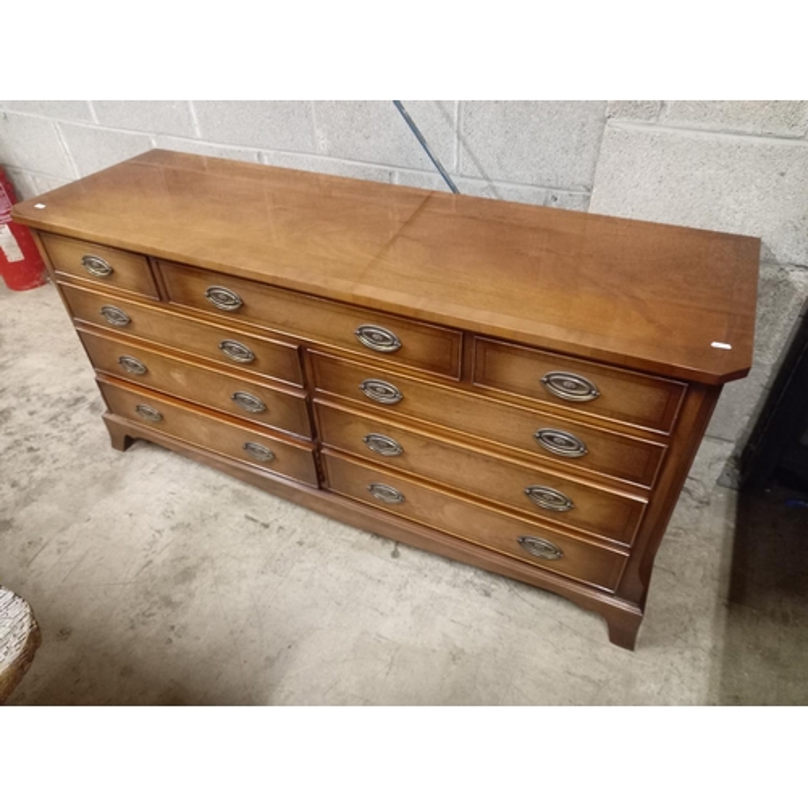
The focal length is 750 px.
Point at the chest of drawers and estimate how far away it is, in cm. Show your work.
Location: (408, 357)
Edge pixels: (46, 260), (698, 435)
Span in pixels = sqrt((698 - 46)**2 + (435 - 260)**2) = 675 px
Real span ~ 147.5 cm
Depth = focal length * real span / span in pixels = 750 * 147.5 / 675 = 163.9 cm
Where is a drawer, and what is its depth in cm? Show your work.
Location: (496, 420)
Edge pixels: (315, 372), (658, 466)
Span in pixels = sqrt((658 - 315)**2 + (466 - 372)**2) = 356 px
Real span ~ 72.5 cm
Depth = focal length * real span / span in pixels = 750 * 72.5 / 356 = 152.7 cm
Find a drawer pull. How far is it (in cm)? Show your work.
Location: (571, 387)
Edge pixels: (542, 380), (600, 393)
Span in pixels = sqrt((600 - 542)**2 + (393 - 380)**2) = 59 px
Real span ~ 11.2 cm
Depth = focal length * real span / span in pixels = 750 * 11.2 / 59 = 142.4 cm
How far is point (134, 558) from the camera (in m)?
1.996
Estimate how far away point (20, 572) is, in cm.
196.3
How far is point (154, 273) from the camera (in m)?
1.738
